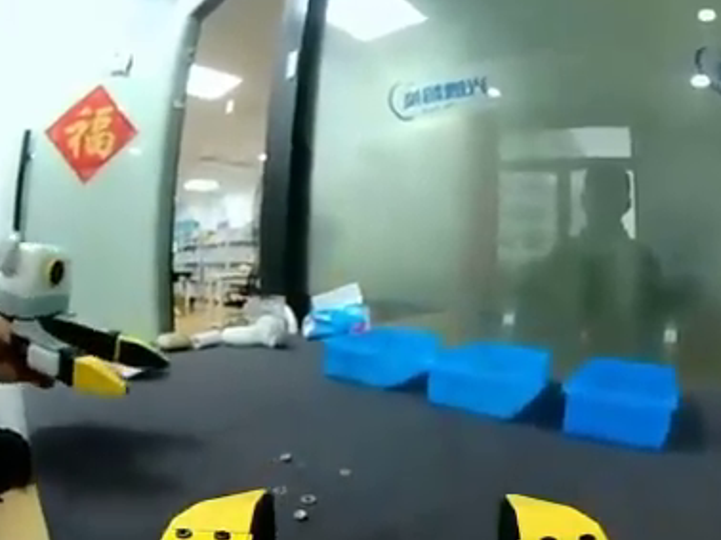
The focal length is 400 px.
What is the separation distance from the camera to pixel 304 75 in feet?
3.41

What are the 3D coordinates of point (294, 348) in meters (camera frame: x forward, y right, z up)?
(0.756, -0.127, -0.148)

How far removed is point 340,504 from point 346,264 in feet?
2.43

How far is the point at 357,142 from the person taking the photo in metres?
0.93

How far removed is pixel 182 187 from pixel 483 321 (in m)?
1.51

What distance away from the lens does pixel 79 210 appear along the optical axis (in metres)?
1.41

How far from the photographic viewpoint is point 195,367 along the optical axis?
1.907 ft

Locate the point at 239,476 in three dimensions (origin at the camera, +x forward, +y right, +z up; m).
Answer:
(0.270, -0.096, -0.155)

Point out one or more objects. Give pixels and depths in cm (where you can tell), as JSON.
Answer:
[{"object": "red sign", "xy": [90, 132], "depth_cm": 140.6}, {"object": "frosted glass wall", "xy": [618, 163]}]

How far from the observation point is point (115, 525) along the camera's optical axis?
0.18 metres

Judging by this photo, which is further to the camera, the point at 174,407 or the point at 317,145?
the point at 317,145

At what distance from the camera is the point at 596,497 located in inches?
8.74

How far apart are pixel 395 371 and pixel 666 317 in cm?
43.7

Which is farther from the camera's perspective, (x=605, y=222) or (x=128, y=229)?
(x=128, y=229)

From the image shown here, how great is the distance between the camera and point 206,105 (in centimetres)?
158.0

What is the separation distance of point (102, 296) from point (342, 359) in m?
1.45

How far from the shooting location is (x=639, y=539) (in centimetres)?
16.2

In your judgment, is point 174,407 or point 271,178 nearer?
point 174,407
